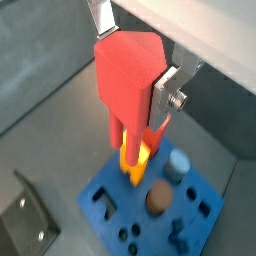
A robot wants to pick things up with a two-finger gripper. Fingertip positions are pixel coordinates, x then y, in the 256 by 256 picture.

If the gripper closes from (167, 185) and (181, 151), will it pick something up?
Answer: Yes

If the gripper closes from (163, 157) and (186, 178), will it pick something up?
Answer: Yes

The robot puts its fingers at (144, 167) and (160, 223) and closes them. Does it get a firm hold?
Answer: No

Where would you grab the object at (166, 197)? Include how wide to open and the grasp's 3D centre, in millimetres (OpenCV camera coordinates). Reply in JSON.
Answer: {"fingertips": [[147, 224], [167, 177]], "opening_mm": 85, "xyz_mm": [66, 108, 313]}

